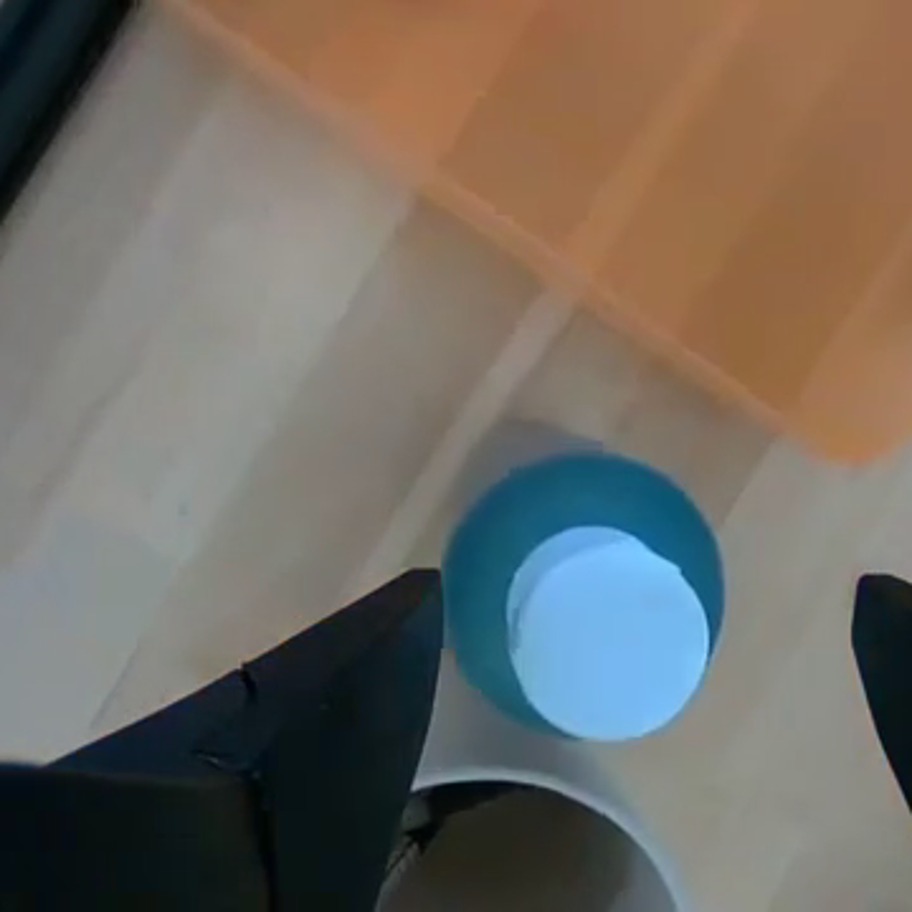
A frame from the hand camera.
To line the hand up with the translucent orange tray near (x=779, y=168), how far left or right, and how far up or down, in cm? No need to be exact. Right: 6 centimeters / up: 6 centimeters.
If I'm looking through this camera, how far away is the translucent orange tray near (x=779, y=168), in cm? No need to be exact. 27 centimeters.
Camera distance of the white cap near (x=604, y=609), in cm? No need to be exact. 11 centimeters.
